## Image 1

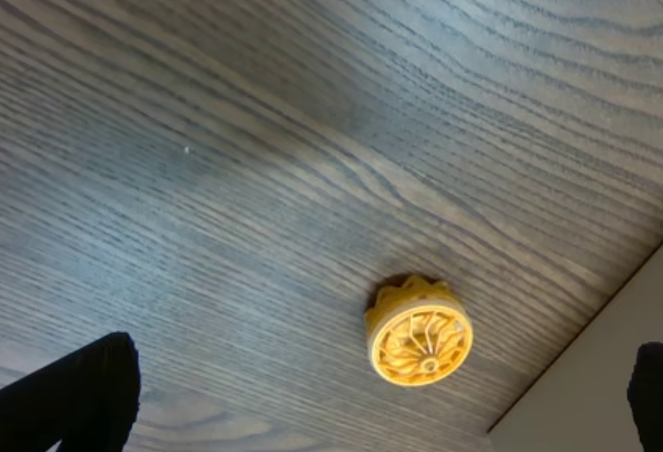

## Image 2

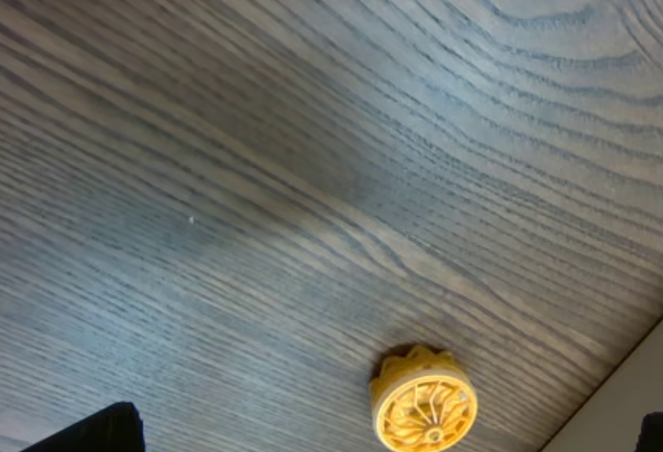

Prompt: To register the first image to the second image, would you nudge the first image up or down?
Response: Down.

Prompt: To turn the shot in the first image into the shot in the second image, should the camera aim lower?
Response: No.

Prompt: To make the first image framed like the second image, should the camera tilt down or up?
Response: Up.

